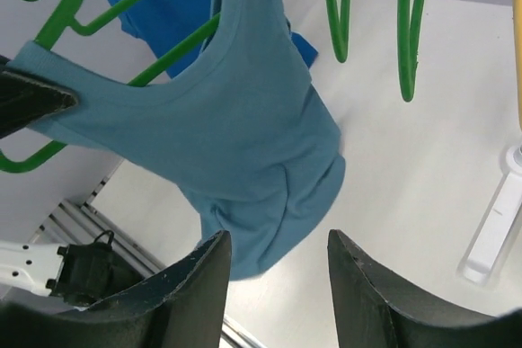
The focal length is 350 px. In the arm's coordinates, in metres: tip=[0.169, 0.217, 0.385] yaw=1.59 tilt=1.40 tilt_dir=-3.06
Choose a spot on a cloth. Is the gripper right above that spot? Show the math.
Cloth: at (240, 130)
Going straight down, the gripper lands at: (374, 337)
Offset right in the image ≈ -0.121 m
Offset up in the image ≈ 0.228 m
Image right, in the arm's axes = (cos(yaw), sin(yaw)) = (cos(1.59), sin(1.59)) = (-0.019, 1.000)
Image up, in the arm's axes = (-sin(yaw), cos(yaw)) = (-1.000, -0.019)
Move = offset right × image right + offset up × image up = -0.121 × (-0.019, 1.000) + 0.228 × (-1.000, -0.019) = (-0.226, -0.125) m
Target = tip + move = (0.169, 0.217) + (-0.226, -0.125) = (-0.057, 0.092) m
Distance to move = √((-0.226)² + (-0.125)²) = 0.258 m
Lined up (within 0.02 m)? 0.258 ≥ 0.02, so no
